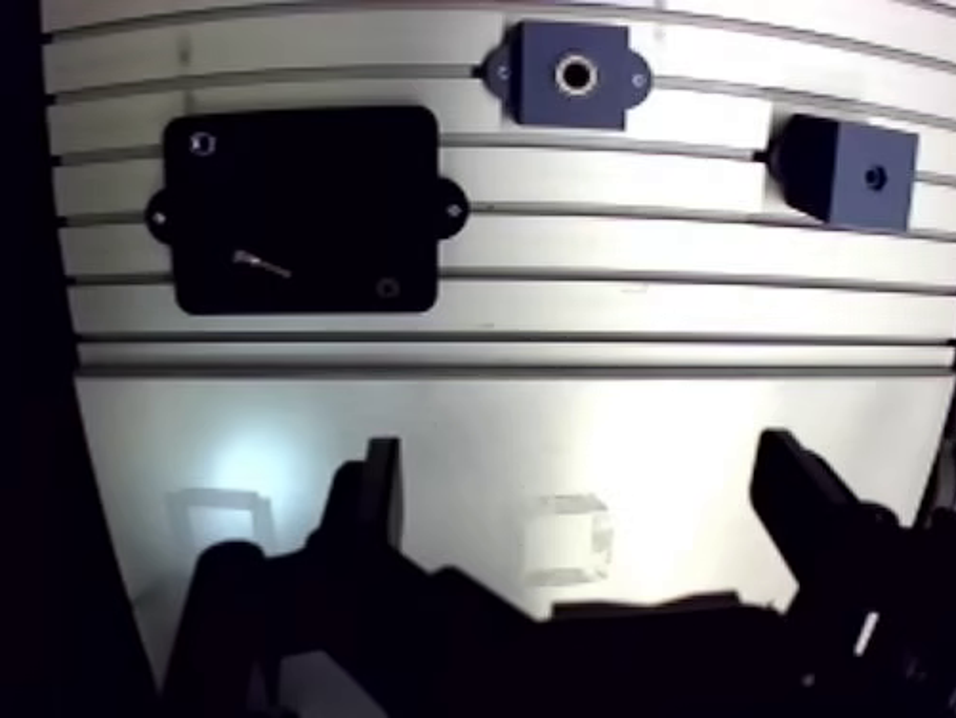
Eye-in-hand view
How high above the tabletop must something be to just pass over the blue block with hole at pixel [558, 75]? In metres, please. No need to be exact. Its top is 0.03 m up.
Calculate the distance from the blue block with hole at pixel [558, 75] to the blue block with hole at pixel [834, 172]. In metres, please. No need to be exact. ~0.21 m
